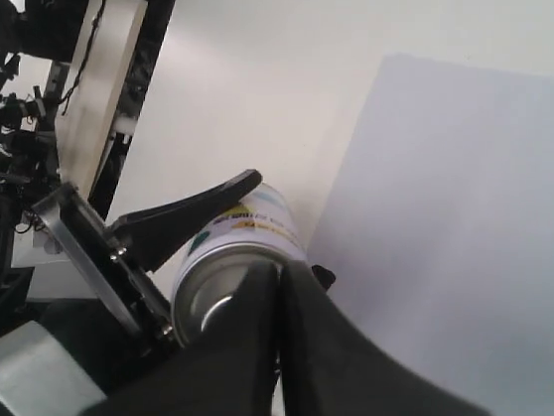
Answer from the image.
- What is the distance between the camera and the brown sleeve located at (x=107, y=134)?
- I don't see any brown sleeve in this image.
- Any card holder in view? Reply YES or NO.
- NO
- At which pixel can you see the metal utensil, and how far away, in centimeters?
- I can't answer that: there isn't a metal utensil in the photo.
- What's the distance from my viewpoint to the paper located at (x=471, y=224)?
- Maybe 25.1 cm.
